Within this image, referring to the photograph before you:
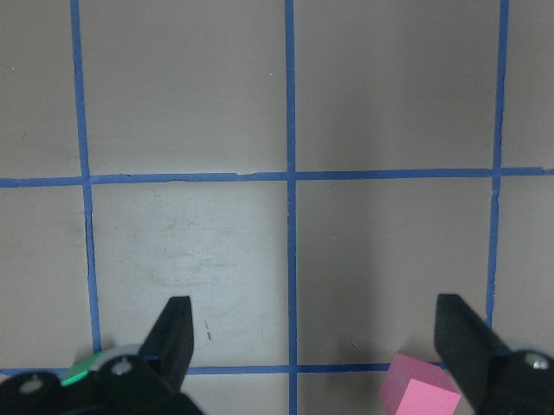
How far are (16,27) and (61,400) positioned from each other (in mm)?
502

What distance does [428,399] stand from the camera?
44.1cm

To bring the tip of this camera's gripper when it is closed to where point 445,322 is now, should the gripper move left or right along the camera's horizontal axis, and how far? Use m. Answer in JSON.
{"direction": "right", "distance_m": 0.042}

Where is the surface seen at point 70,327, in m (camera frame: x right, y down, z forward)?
(-0.261, 0.148, 0.494)

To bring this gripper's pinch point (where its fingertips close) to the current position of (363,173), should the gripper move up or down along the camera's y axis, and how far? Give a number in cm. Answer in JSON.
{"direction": "up", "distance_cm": 7.7}

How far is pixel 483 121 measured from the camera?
46.8 cm

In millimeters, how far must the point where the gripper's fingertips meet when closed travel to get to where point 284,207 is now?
321

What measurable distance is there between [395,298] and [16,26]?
540mm

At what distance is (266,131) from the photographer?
46.8cm

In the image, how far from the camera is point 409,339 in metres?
0.497

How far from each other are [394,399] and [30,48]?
0.572 metres

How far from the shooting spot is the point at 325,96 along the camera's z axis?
46.4 centimetres

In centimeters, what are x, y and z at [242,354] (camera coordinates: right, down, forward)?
(-5.1, 18.3, 49.9)

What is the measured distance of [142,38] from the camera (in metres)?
0.455

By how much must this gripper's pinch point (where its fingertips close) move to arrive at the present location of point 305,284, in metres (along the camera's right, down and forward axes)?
(0.014, 0.056, 0.330)

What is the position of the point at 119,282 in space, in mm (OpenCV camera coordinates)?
(-199, 92, 488)

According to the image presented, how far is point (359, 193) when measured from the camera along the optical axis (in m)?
0.477

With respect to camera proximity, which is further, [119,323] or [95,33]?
[119,323]

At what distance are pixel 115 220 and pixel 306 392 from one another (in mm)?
315

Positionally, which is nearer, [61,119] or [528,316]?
[61,119]

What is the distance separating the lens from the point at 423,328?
1.627 ft

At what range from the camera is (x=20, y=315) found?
49.2 cm

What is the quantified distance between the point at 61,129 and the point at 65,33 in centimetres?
10.7

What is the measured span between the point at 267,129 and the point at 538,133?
0.316 m
